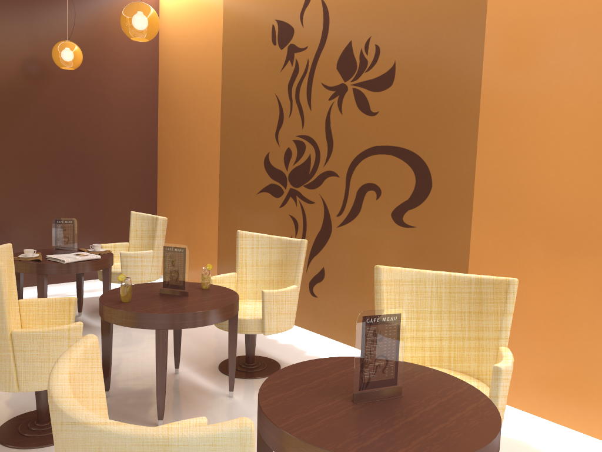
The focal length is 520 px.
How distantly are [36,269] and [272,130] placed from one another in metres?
2.39

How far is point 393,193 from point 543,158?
1.13 m

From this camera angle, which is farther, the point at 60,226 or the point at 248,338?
the point at 60,226

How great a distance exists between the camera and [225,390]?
3574 mm

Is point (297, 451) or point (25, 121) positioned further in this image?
point (25, 121)

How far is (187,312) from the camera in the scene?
2.99 m

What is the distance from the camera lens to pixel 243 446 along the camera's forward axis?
99 cm

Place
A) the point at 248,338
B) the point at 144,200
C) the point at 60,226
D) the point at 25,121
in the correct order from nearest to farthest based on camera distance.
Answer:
1. the point at 248,338
2. the point at 60,226
3. the point at 25,121
4. the point at 144,200

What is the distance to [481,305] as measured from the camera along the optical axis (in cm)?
276

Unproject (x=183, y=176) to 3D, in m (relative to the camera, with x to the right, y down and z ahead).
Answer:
(-1.42, -0.60, 6.33)

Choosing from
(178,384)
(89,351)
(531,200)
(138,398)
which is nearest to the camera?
(89,351)

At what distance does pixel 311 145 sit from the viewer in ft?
15.0

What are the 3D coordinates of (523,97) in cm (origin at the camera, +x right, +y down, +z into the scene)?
(134, -77, 313)

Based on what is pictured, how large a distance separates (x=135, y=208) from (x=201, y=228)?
47.8 inches

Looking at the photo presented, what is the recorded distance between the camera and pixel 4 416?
308cm

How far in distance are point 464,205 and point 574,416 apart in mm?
1400

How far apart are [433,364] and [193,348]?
224 cm

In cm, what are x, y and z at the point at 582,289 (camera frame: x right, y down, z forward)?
(158, 36, 292)

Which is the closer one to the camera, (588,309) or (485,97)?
(588,309)

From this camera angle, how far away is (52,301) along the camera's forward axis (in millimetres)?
3205

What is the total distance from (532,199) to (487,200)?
0.29m

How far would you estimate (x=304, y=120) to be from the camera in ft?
15.2

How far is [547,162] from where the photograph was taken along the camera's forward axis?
3.04 meters
